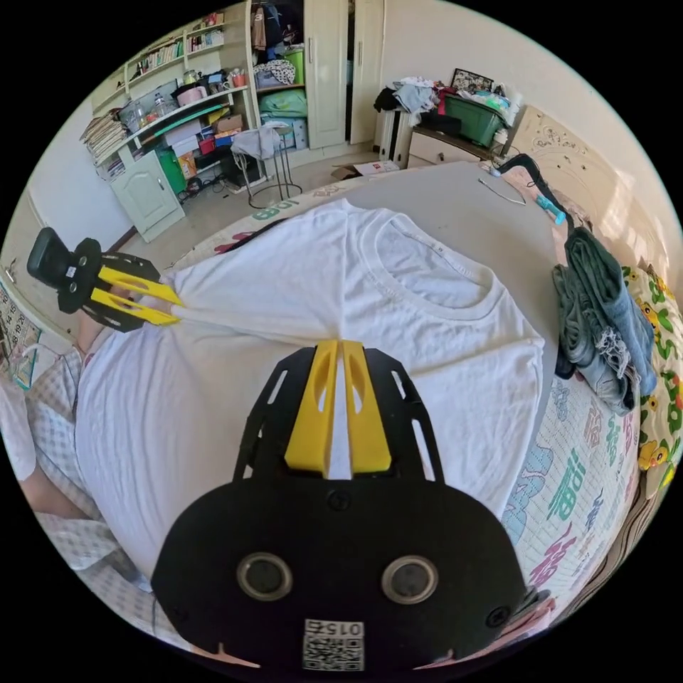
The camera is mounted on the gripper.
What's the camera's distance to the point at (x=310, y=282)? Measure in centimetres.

Roughly 25.2 centimetres.

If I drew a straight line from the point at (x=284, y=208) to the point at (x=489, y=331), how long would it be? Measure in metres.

It's about 0.451 metres.

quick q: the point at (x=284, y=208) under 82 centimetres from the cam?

yes

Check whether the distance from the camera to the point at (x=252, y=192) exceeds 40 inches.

yes

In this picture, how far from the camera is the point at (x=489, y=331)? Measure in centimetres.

22.9 centimetres from the camera.

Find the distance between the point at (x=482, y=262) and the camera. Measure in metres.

About 0.297 metres from the camera.

